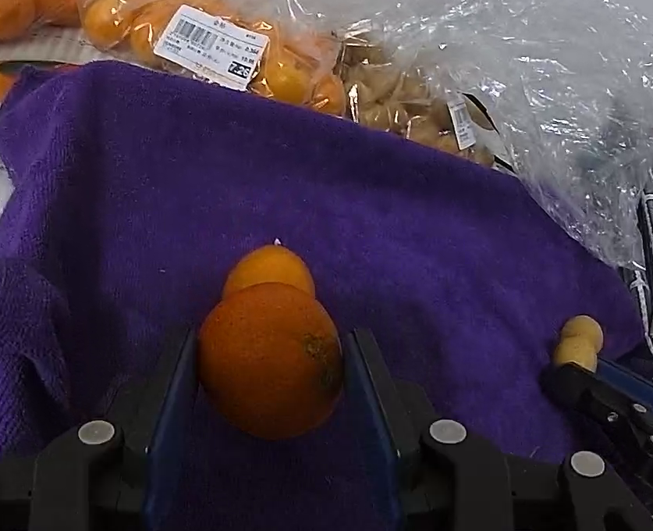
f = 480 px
Depth to point (252, 133), please. (Unit: cm) -> 20.9
Find the distance between point (117, 30) and the camera. (Unit: cm) -> 22.9
How far does the camera sit from point (156, 457)? (Unit: cm) -> 7.3
What depth would a depth sensor at the camera report for point (296, 507)? (Unit: cm) -> 13.9
